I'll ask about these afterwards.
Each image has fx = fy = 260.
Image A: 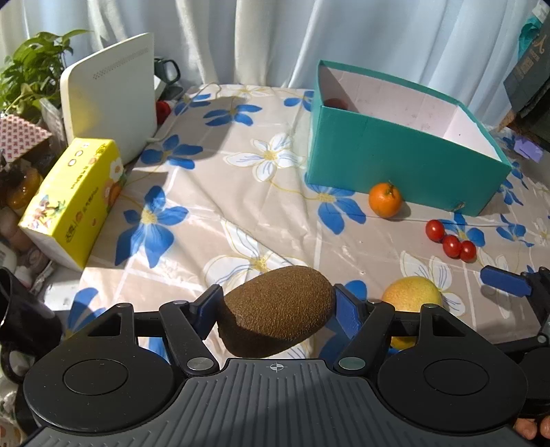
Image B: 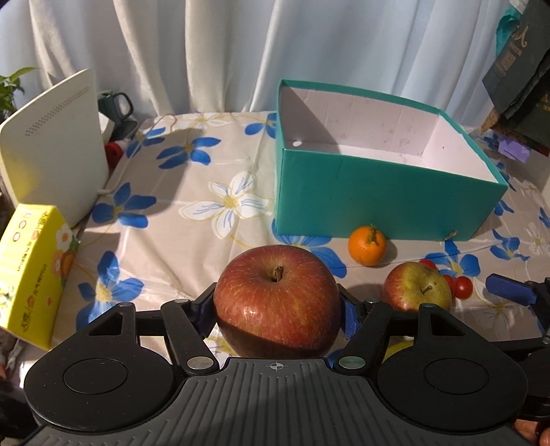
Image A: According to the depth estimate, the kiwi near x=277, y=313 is 4.6in from the camera.
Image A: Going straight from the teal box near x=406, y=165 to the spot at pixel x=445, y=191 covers 3.1in.
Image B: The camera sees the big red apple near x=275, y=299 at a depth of 3.9in.
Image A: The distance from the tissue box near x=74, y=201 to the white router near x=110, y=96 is 6.4in.
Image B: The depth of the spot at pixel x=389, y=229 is 10.7in.
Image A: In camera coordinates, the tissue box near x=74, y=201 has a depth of 8.0in.
